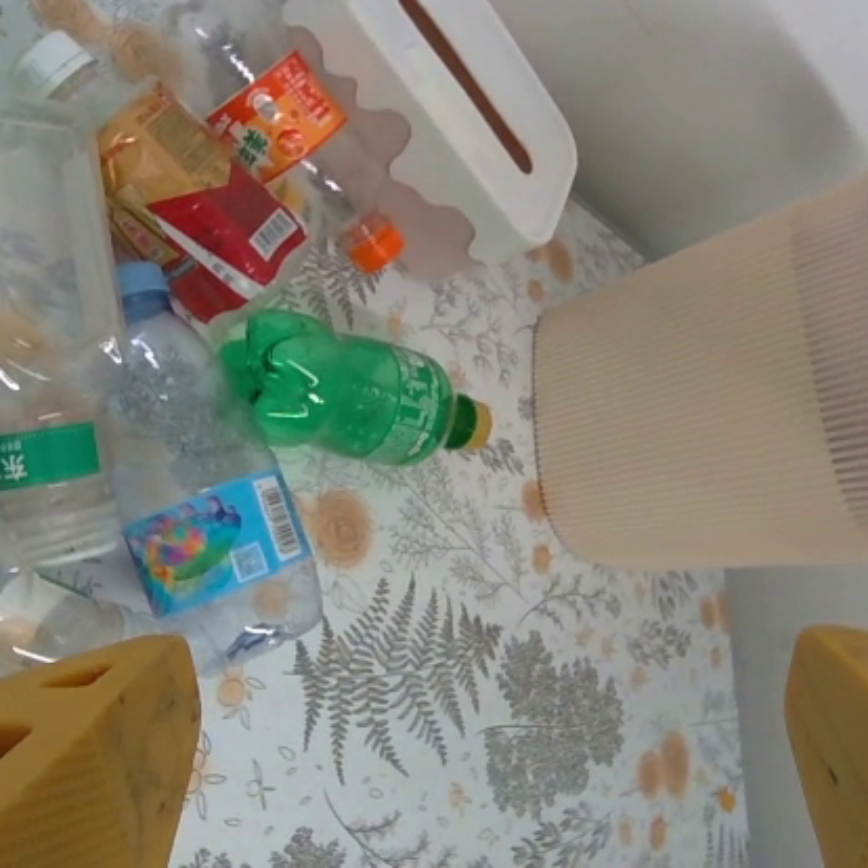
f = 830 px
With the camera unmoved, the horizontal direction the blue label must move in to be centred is right.
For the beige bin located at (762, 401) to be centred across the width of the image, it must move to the left.
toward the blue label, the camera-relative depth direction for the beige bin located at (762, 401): closer
